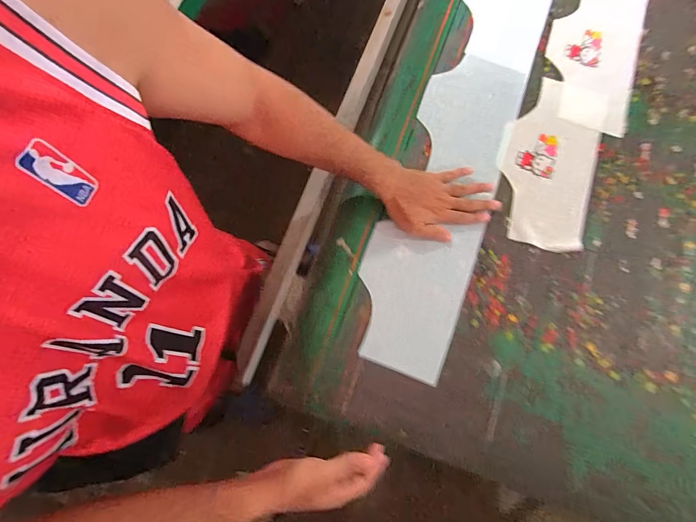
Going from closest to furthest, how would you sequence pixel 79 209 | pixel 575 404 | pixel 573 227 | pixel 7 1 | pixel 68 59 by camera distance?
pixel 7 1 < pixel 68 59 < pixel 79 209 < pixel 575 404 < pixel 573 227

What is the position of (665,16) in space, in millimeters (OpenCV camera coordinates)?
(617, -475, 703)

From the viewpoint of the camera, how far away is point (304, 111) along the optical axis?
46.1cm

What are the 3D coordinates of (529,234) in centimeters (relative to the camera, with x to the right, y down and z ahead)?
(30.1, -4.4, 59.8)

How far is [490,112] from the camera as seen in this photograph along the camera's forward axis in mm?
640

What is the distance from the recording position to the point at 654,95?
26.41 inches

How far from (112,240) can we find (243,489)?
329mm

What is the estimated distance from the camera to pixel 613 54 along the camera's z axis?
67.8 centimetres

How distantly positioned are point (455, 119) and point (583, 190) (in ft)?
0.820

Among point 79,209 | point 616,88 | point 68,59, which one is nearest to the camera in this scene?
point 68,59

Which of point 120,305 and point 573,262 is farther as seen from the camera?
point 573,262

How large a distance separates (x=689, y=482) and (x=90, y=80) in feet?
2.812

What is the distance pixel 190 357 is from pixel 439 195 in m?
0.426

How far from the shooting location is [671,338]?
0.573 metres

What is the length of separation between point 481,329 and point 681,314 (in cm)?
32.9

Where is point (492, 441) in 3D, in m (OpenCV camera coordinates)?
(0.210, 0.261, 0.524)

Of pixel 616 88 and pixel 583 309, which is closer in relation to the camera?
pixel 583 309

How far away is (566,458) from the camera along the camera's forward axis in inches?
20.66

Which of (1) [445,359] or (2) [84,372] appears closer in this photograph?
(2) [84,372]

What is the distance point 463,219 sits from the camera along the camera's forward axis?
1.943ft

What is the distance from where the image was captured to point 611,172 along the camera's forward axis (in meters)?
0.630

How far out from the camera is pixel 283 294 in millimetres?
570

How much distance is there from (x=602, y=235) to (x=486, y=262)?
208mm
